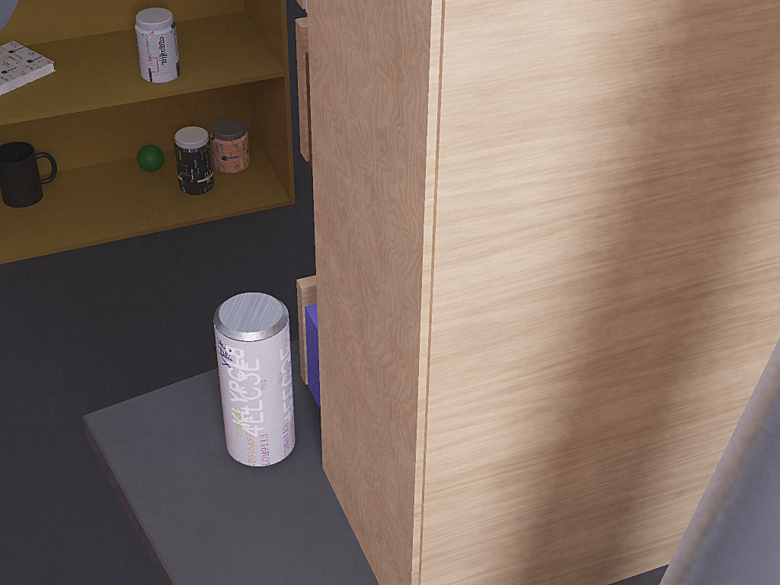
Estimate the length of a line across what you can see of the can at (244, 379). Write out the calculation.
Actual size ≈ 5.2 cm
Edge pixels: (220, 382), (291, 376)
Apparent size = √((291 − 220)² + (382 − 376)²) = 71 px
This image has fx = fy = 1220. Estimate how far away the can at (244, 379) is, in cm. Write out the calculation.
Depth = focal length × actual size ÷ apparent size = 1220 × 5.2 ÷ 71 = 89.4 cm
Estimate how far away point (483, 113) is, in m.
0.562
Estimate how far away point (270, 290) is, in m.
2.269
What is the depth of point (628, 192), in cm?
62.8
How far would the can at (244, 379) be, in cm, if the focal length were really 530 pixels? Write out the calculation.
Depth = focal length × actual size ÷ apparent size = 530 × 5.2 ÷ 71 = 38.8 cm
